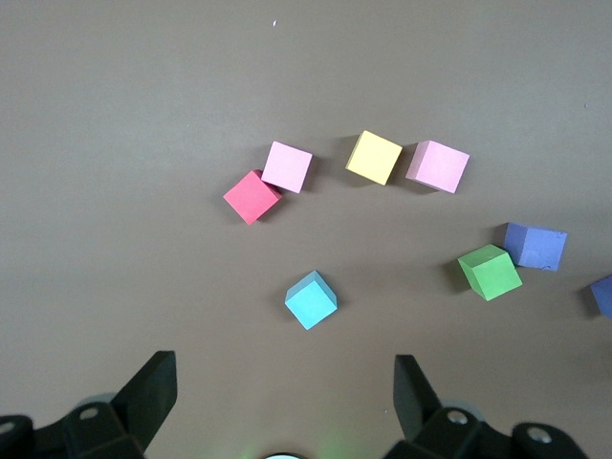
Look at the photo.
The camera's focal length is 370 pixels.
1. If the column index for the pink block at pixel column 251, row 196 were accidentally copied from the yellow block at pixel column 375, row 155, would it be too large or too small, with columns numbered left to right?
Too large
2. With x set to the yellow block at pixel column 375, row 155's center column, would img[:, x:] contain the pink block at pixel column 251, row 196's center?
No
